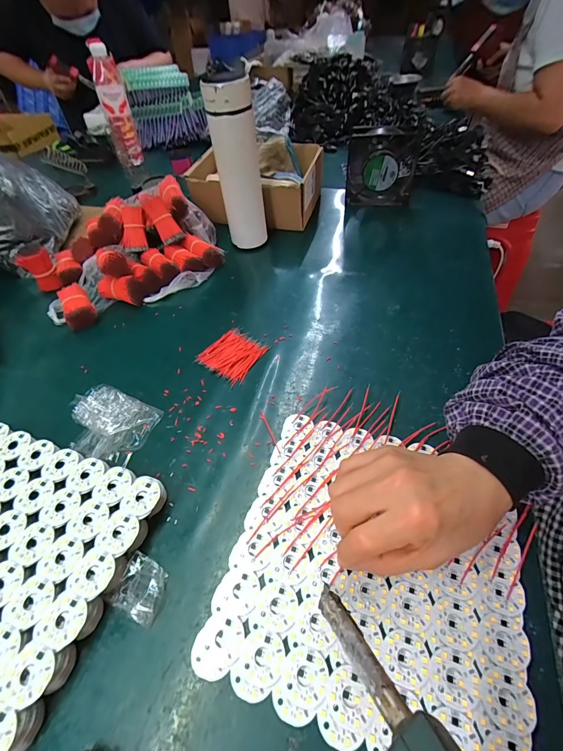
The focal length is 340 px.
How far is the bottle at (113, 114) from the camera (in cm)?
81.4
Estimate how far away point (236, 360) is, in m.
0.423
